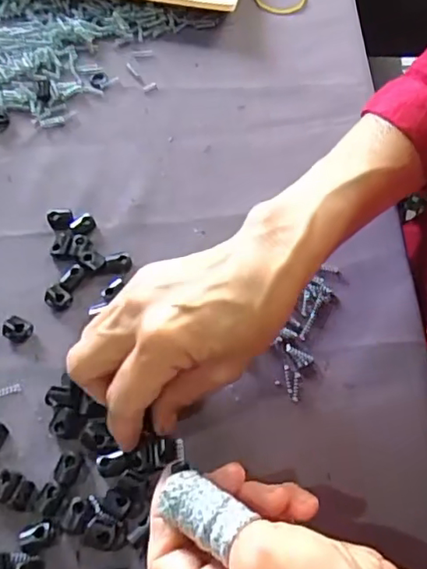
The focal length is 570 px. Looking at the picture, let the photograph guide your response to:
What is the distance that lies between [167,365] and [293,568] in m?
0.10

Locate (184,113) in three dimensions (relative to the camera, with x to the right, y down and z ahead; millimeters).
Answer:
(-21, -129, 415)

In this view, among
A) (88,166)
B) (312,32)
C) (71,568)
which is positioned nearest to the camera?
(71,568)

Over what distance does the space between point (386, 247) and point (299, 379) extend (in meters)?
0.10

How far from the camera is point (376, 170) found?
0.961 feet

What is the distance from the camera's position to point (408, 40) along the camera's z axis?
30.04 inches

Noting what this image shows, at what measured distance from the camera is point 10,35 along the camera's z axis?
449 millimetres

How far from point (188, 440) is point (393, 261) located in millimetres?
163

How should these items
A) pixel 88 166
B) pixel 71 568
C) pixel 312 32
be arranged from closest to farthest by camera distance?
1. pixel 71 568
2. pixel 88 166
3. pixel 312 32

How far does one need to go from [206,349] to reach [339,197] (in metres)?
0.10

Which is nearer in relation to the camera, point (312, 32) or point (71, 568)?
point (71, 568)

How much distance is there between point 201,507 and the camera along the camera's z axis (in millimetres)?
262

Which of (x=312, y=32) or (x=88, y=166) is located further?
(x=312, y=32)

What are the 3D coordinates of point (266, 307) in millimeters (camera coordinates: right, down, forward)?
(27, 10, 280)

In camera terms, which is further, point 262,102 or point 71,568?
point 262,102

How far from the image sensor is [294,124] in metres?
0.41

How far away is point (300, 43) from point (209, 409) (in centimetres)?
29.8

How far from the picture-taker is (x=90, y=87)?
0.43m

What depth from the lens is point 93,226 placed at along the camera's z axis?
37.3cm

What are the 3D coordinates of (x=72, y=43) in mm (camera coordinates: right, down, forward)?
(-111, -193, 442)

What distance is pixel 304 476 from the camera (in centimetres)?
31.1

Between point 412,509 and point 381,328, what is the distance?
96mm

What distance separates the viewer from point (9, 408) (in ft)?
1.09
